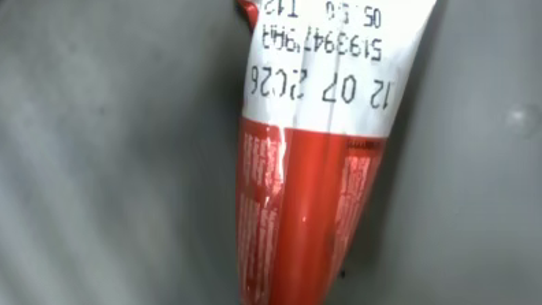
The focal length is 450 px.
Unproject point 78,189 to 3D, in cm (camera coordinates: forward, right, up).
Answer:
(8.9, -3.8, -0.7)

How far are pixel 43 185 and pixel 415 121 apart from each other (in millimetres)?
74

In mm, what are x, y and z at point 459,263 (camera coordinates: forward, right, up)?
(91, 39, -23)

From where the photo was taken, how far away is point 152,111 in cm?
8.4

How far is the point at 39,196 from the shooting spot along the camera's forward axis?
0.294ft

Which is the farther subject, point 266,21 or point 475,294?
point 475,294

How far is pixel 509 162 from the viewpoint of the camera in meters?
0.085

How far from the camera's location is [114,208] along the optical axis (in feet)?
0.295

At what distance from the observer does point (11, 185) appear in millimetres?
89

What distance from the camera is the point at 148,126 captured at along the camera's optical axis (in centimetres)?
8.5

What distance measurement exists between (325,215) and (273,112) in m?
0.019

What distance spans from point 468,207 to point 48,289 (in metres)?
0.090

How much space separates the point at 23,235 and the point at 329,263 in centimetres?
6.4

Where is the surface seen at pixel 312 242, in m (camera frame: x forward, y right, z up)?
(0.073, 0.007, -0.015)

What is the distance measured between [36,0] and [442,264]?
0.093 metres

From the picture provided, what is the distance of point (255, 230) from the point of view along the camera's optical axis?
0.248 feet

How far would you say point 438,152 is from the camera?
0.085 meters

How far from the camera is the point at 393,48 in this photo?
7.3 cm

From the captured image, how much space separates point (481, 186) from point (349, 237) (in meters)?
0.030
